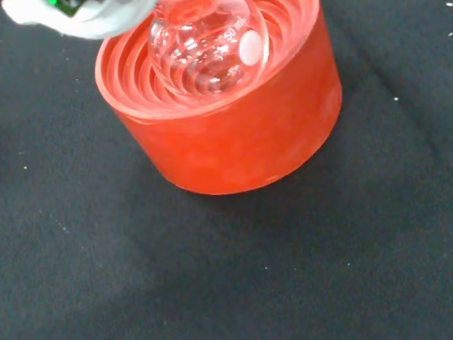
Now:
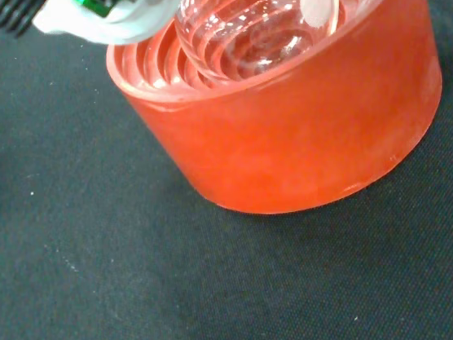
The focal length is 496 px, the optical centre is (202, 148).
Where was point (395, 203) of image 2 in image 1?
[299, 190]
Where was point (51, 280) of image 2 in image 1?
[47, 238]
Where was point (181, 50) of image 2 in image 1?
[152, 67]
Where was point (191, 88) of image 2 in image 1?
[160, 101]
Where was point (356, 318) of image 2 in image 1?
[266, 267]
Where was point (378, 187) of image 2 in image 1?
[289, 178]
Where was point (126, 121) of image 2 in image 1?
[104, 111]
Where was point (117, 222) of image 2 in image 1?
[99, 195]
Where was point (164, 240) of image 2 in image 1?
[136, 211]
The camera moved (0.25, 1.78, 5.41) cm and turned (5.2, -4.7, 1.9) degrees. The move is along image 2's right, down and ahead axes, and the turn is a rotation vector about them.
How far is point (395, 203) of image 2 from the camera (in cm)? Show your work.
Match in image 1: (299, 190)
Lens distortion: small
Without the rotation = (299, 190) rotated by (-5.2, 4.7, -1.9) degrees = (346, 233)
Parallax in x = 346 - 395 = -49 px
Pixels from centre = 346 - 202 = 144 px
Depth = (focal length * move right - pixels from centre * move ahead) / parallax = (496 * 0.25 - 144 * 5.41) / (-49) = (124 - 779.04) / (-49) = -655.04 / (-49) = 13.4 cm
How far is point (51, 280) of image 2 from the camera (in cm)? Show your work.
Match in image 1: (47, 238)
Lens distortion: small
Without the rotation = (47, 238) rotated by (-5.2, 4.7, -1.9) degrees = (92, 287)
Parallax in x = 92 - 51 = 41 px
Pixels from centre = 92 - 202 = -110 px
Depth = (focal length * move right - pixels from centre * move ahead) / parallax = (496 * 0.25 - (-110) * 5.41) / 41 = (124 - (-595.1)) / 41 = 719.1 / 41 = 17.5 cm
